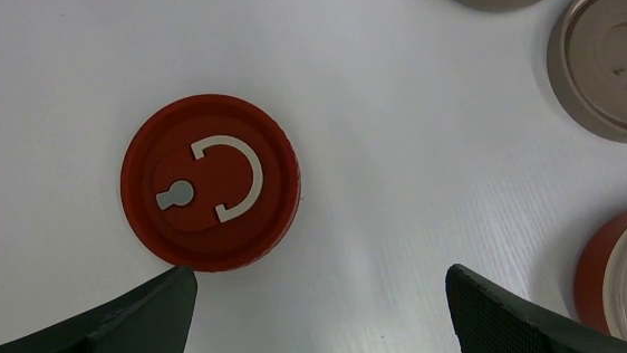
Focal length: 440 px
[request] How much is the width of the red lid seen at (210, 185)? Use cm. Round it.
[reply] Close to 11 cm.
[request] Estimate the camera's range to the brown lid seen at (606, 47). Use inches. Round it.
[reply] It's 11 in away.
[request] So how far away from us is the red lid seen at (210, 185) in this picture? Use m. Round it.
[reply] It's about 0.28 m away.
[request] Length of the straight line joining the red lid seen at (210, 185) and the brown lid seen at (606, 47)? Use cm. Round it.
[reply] I'd say 28 cm.
